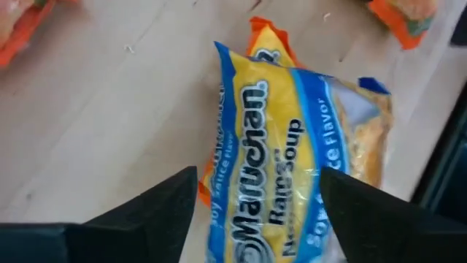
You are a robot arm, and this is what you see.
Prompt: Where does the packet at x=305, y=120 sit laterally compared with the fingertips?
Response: 2.4cm right

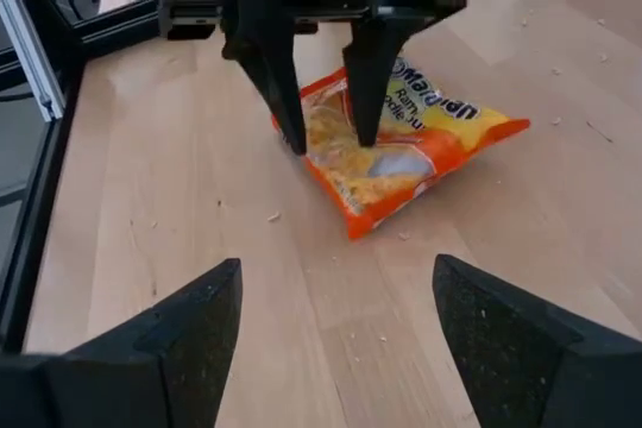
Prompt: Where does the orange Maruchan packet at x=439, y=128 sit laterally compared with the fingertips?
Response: 7.5cm right

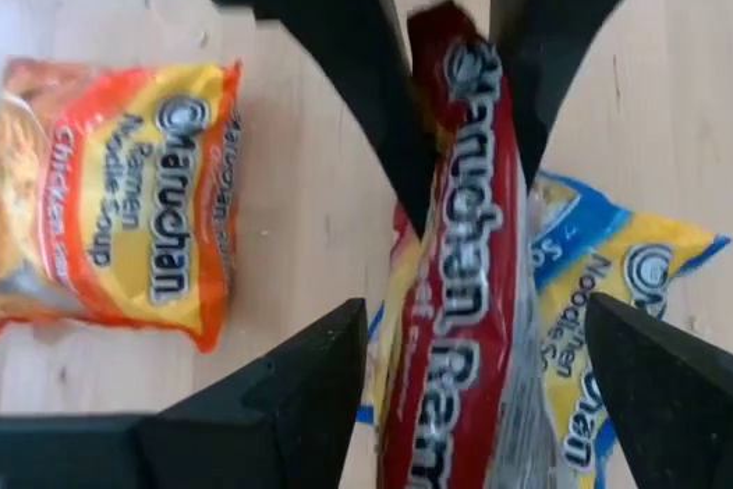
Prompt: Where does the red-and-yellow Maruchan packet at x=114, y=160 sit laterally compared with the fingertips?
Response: 14.3cm left

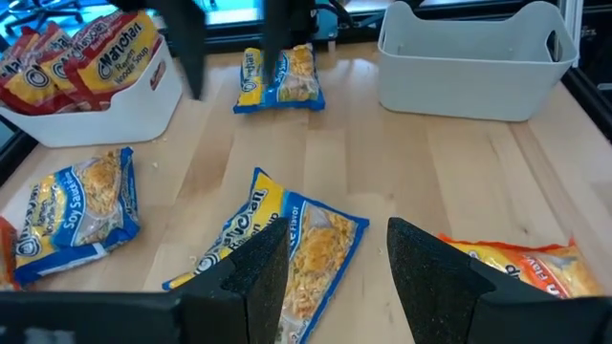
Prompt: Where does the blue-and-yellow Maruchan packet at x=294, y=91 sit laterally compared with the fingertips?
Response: 3.1cm left

